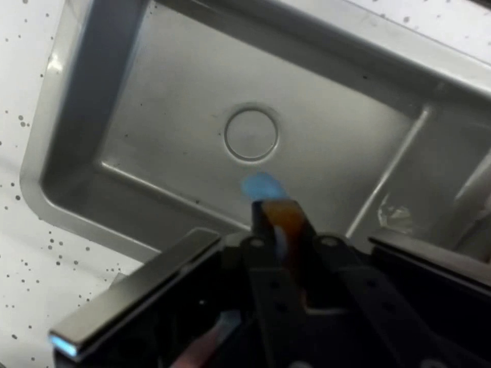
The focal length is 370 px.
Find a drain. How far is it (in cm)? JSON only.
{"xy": [250, 129], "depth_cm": 28.1}
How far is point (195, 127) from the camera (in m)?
0.285
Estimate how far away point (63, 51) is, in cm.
21.0
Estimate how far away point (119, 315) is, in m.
0.088
